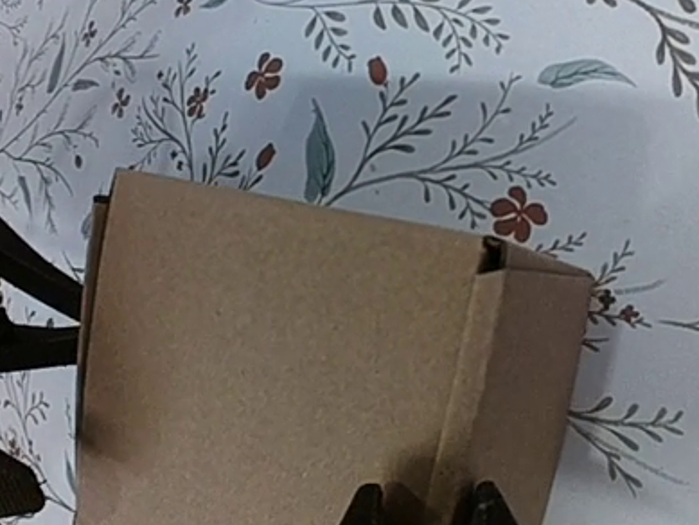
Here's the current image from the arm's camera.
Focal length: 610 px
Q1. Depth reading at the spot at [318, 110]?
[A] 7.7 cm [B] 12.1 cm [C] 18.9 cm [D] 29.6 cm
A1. C

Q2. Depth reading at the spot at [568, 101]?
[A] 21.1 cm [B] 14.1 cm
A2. B

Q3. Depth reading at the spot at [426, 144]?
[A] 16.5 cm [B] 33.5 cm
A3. A

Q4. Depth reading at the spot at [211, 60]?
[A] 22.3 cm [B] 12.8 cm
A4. A

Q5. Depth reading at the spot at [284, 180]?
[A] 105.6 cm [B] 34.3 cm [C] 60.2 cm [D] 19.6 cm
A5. D

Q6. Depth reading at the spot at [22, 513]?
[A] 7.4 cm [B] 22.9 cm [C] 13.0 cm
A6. C

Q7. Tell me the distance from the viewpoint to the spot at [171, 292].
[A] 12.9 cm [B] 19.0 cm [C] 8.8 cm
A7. A

